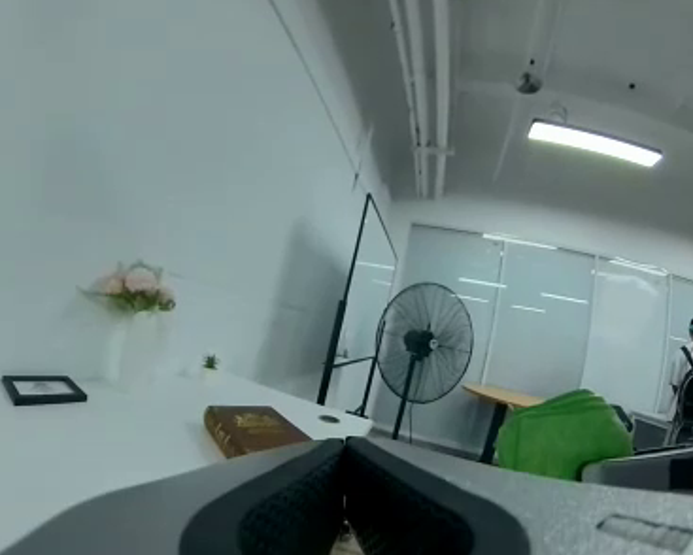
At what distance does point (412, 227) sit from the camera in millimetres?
3441

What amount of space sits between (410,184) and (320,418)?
10.859 feet

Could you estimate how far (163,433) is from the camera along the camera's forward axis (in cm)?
45.4

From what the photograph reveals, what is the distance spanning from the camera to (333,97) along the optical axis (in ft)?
5.19

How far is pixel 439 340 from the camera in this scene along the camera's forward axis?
185.1 centimetres

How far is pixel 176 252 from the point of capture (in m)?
0.78

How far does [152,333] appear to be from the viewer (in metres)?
0.61

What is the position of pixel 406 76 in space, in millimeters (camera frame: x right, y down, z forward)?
(425, -1432, 1779)

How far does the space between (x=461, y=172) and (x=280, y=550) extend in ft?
12.90

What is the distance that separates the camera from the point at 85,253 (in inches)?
20.33

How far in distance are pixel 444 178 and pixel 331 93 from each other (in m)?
2.31

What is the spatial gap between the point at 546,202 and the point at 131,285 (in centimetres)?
401.0

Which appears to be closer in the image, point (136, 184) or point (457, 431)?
point (136, 184)

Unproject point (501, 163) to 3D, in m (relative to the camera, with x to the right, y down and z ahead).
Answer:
(1.795, -1.347, 2.979)

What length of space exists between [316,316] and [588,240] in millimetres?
3368

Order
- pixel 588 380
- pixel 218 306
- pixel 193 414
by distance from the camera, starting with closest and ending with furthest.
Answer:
pixel 193 414 → pixel 218 306 → pixel 588 380

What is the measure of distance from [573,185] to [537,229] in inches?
33.08

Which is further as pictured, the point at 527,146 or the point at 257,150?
the point at 527,146

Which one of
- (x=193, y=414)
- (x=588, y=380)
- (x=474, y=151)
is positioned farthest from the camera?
(x=474, y=151)

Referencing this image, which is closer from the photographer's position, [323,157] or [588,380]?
[323,157]

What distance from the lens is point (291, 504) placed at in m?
0.06

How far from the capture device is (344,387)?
2.66m

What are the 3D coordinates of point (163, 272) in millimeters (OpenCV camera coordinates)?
(-527, -18, 739)
